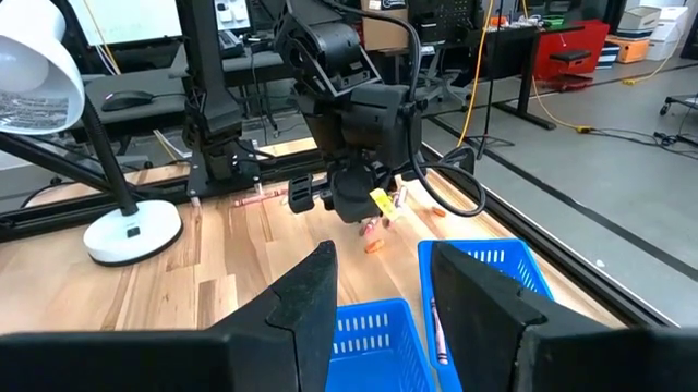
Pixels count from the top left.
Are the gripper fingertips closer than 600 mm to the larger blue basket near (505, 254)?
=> yes
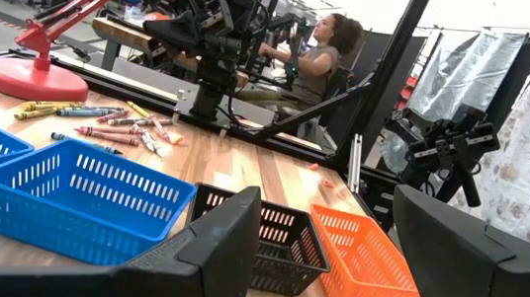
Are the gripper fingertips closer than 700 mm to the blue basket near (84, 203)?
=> yes
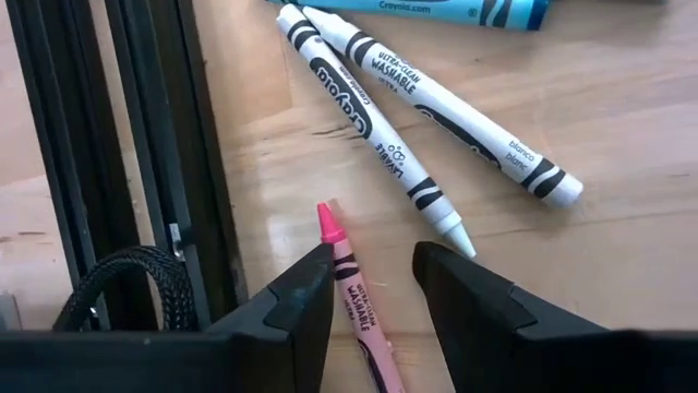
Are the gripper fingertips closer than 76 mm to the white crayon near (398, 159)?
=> yes
